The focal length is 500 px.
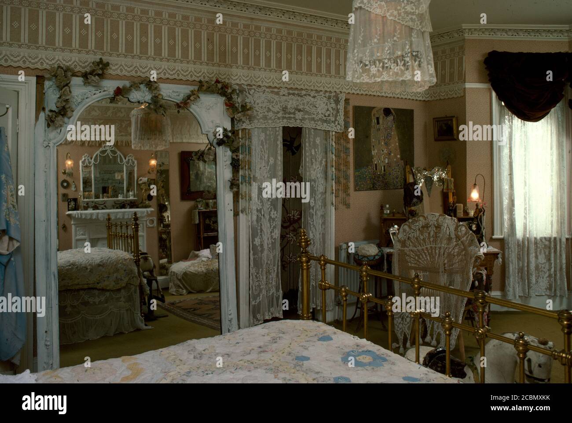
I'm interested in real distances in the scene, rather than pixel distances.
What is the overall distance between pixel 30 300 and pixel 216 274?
167cm

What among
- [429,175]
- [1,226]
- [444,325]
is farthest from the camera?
[429,175]

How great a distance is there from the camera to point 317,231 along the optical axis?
5.68 metres

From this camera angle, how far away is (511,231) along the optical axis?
20.3ft

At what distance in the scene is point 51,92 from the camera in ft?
14.1

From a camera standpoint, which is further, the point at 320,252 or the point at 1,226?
the point at 320,252

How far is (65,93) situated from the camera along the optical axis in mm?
4293

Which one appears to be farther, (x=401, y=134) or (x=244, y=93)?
(x=401, y=134)

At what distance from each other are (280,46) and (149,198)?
2293 mm

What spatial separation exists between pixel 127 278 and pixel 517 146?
192 inches

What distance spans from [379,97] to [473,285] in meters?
2.57

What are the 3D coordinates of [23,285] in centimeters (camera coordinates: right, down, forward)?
(-217, 62, 411)

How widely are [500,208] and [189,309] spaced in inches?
156

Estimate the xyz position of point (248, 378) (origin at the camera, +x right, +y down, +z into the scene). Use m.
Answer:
(-0.17, 0.77, 2.30)

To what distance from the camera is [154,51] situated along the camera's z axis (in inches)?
188

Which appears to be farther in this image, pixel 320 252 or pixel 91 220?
pixel 320 252

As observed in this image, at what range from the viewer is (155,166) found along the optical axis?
15.0 feet

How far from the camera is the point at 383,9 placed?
8.77ft

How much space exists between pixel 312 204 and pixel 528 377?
2917 millimetres

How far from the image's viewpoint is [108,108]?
4.51 m

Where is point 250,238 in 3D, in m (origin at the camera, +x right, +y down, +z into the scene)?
(-0.38, 0.29, 5.27)

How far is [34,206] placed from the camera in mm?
4242

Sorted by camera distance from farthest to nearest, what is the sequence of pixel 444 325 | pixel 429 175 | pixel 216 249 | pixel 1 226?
1. pixel 429 175
2. pixel 216 249
3. pixel 1 226
4. pixel 444 325
